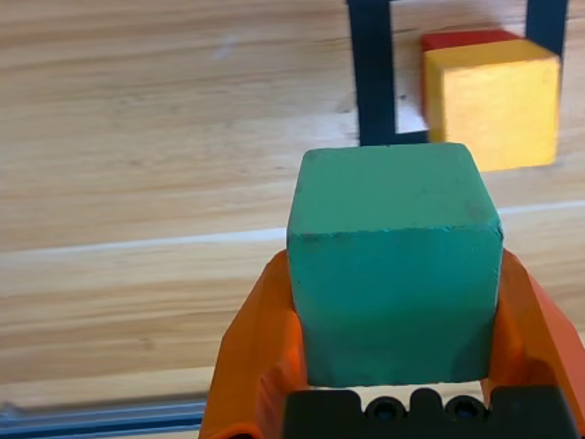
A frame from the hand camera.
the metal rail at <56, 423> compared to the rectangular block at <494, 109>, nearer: rectangular block
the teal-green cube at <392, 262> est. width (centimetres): 4.2
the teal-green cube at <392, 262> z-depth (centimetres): 10.7
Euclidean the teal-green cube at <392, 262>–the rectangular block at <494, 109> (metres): 0.103
